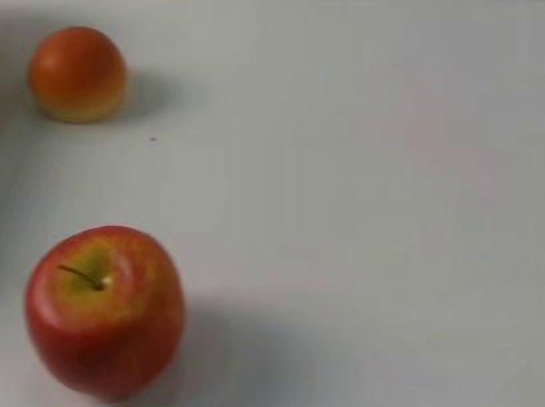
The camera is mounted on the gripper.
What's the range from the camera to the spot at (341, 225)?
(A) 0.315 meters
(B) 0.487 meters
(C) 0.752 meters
B
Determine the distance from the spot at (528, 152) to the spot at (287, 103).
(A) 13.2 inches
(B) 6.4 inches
B
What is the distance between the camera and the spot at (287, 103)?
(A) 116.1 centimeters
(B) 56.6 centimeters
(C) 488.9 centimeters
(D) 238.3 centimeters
B
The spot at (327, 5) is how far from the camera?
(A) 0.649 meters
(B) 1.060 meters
A
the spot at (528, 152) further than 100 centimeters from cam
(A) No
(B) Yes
A
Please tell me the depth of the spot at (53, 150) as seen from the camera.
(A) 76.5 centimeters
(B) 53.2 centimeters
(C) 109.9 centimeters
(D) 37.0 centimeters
B
